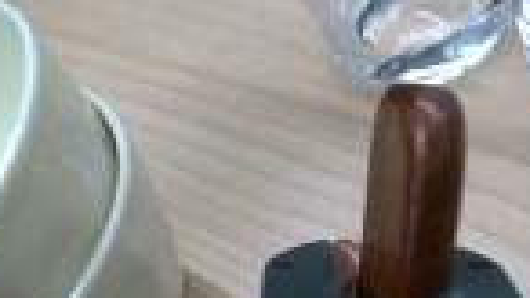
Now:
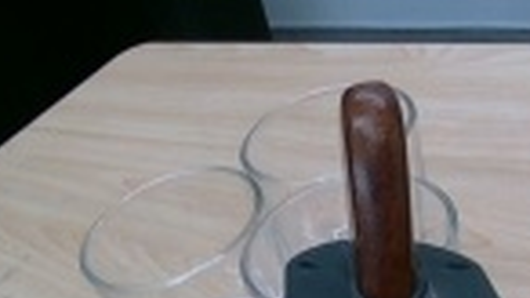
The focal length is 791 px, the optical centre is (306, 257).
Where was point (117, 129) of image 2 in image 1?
out of view
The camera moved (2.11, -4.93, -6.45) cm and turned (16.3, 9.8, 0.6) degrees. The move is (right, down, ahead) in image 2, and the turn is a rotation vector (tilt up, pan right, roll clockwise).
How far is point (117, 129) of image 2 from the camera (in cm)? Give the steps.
In image 1: out of view, so can't triangulate
Depth ≈ 57.9 cm
